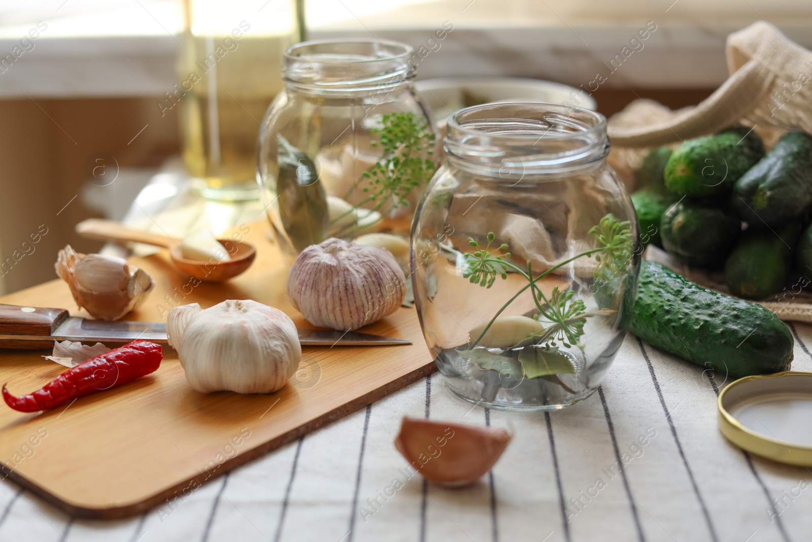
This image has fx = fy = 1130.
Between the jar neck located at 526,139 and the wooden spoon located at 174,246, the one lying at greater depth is the wooden spoon.
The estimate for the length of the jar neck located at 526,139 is 6.5 centimetres.
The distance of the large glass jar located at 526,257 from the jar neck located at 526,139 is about 5.4 centimetres.
